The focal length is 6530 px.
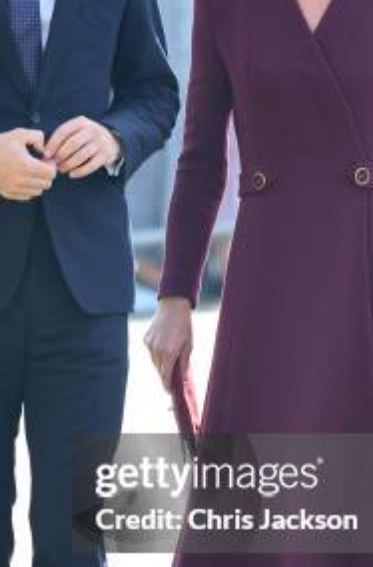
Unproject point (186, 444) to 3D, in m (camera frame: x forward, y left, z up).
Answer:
(13.54, 0.00, -0.33)

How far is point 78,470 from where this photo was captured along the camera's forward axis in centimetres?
1309

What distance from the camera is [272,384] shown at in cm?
1324

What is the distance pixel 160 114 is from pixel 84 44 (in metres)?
0.31

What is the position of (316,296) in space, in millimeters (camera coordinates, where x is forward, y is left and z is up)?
(13290, -264, -26)

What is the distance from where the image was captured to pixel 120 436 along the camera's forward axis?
13398mm

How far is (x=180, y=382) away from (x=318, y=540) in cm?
51

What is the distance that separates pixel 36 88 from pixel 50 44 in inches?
3.6

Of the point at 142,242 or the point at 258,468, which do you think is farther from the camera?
the point at 142,242

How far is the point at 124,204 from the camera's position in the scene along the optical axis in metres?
13.5

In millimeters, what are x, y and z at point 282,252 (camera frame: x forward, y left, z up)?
(13305, -195, 63)

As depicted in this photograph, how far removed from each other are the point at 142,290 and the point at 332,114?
17229 mm

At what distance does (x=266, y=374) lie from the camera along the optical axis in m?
13.3

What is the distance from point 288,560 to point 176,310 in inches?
24.1

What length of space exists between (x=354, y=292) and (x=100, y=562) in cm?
76

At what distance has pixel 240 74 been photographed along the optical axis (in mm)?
13368

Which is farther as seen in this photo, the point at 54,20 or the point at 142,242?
the point at 142,242

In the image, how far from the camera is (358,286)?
1331cm

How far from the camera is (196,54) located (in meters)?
13.5

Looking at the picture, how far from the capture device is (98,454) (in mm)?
13202

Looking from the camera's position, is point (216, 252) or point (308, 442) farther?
point (216, 252)
